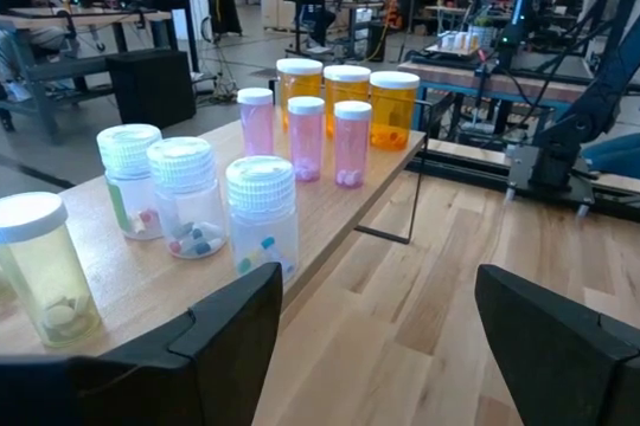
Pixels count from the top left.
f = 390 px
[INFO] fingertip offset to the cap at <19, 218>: 12.7 cm left, then 0.9 cm up, then 2.8 cm forward
